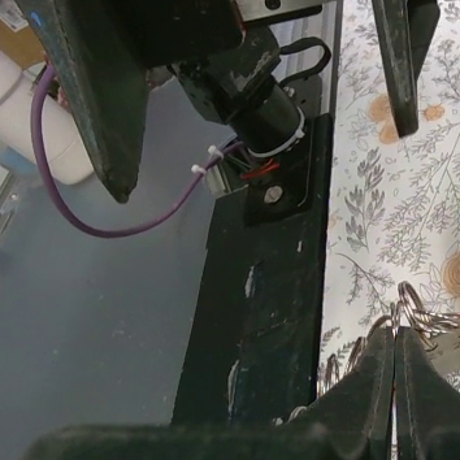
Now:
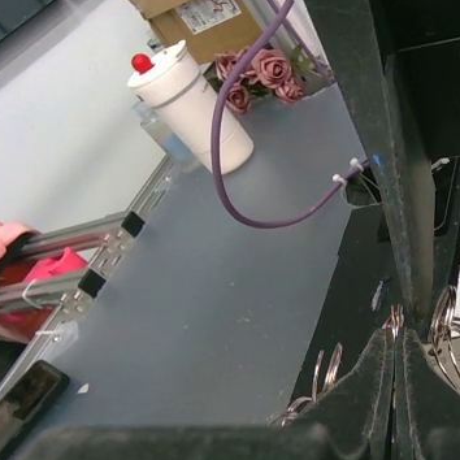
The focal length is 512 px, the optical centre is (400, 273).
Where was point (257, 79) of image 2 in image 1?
hidden
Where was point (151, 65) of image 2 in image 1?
out of view
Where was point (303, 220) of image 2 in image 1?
[167, 218]
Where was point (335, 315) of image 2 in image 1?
[211, 309]
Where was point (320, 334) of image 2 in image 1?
[197, 331]
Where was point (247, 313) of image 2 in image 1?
[120, 325]
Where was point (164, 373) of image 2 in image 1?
[38, 406]
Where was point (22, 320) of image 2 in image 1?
out of view
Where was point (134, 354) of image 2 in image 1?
[1, 392]
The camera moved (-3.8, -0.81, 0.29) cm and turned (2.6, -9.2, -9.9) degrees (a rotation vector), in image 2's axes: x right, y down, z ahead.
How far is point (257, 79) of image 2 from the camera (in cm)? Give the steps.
In image 1: hidden, so can't triangulate
Depth ≈ 77.1 cm
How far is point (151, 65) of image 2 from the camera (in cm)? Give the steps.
In image 1: out of view, so can't triangulate
Depth ≈ 64.1 cm
